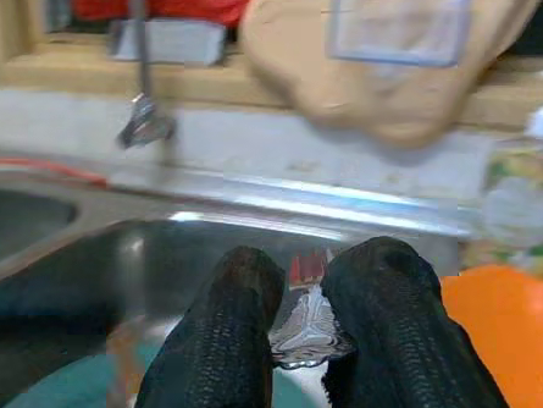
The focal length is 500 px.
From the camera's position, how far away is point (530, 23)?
21.65 inches

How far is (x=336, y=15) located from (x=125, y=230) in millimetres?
321

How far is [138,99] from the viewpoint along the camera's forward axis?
0.599m

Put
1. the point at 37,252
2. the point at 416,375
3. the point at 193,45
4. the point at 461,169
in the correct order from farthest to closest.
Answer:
1. the point at 193,45
2. the point at 461,169
3. the point at 37,252
4. the point at 416,375

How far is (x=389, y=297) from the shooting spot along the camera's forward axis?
7.3cm

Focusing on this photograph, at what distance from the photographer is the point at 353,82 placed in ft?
1.772

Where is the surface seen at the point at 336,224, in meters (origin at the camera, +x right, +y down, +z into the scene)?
(0.072, 0.023, 0.549)

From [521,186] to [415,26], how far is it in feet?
0.615

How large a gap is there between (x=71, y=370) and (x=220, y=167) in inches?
12.34

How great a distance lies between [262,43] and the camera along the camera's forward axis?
57.6cm

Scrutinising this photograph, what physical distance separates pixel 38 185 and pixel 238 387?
67.9 cm

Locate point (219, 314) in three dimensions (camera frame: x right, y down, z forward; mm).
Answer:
(-8, 16, 71)

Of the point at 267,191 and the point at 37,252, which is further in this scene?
the point at 267,191

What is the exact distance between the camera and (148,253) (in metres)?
0.556

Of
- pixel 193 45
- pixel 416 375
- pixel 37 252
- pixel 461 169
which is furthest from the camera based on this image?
pixel 193 45

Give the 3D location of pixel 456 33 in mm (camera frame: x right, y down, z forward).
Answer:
(177, -162, 472)

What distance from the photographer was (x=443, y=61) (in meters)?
0.478

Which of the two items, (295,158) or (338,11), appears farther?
(295,158)

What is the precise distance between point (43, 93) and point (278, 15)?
0.380 meters

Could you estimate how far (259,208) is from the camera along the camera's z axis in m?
0.584

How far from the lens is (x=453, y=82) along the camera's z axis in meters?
0.508

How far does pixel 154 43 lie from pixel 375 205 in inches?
14.42

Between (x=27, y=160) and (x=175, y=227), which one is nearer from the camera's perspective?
(x=175, y=227)
